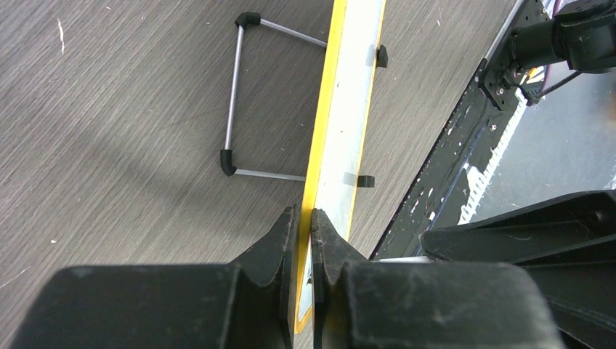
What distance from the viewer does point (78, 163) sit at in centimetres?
25.0

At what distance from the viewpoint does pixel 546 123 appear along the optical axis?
1.829 feet

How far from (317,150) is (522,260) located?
3.86 inches

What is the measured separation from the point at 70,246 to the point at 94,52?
0.517 feet

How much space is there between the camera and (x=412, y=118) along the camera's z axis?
0.411m

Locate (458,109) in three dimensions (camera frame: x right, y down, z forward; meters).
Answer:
(0.217, -0.097, 0.449)

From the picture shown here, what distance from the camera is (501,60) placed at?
0.471 meters

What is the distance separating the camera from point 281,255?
0.088m

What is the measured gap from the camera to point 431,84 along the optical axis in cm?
42.3

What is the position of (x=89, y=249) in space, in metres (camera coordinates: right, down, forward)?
(-0.181, 0.061, 0.257)

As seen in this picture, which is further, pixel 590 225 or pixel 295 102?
pixel 295 102

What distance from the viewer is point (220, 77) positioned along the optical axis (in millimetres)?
296

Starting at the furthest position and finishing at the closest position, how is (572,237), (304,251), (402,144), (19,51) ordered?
(402,144) → (19,51) → (572,237) → (304,251)

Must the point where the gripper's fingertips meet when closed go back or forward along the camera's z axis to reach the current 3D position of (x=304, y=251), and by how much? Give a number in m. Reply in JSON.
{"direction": "back", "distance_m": 0.058}

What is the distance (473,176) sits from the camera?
18.58 inches

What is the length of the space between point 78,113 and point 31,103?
2.9 centimetres

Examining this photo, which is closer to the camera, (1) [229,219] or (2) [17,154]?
(2) [17,154]

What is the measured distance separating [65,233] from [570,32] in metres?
0.593

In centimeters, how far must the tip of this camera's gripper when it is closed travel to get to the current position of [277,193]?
18.4

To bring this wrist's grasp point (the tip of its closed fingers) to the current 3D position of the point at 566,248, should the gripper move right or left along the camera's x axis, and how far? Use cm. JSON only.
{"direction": "right", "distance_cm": 10.7}

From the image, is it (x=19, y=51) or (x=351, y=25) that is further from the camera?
(x=19, y=51)

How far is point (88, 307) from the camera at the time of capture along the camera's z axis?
0.031 m

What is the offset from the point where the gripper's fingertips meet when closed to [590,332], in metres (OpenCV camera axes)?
(0.098, 0.035, -0.044)

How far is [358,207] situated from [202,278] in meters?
0.357

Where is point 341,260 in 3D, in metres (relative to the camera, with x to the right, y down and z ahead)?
(0.009, 0.022, 0.084)

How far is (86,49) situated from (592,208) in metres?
0.340

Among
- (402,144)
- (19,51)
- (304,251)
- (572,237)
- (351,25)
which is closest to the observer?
(304,251)
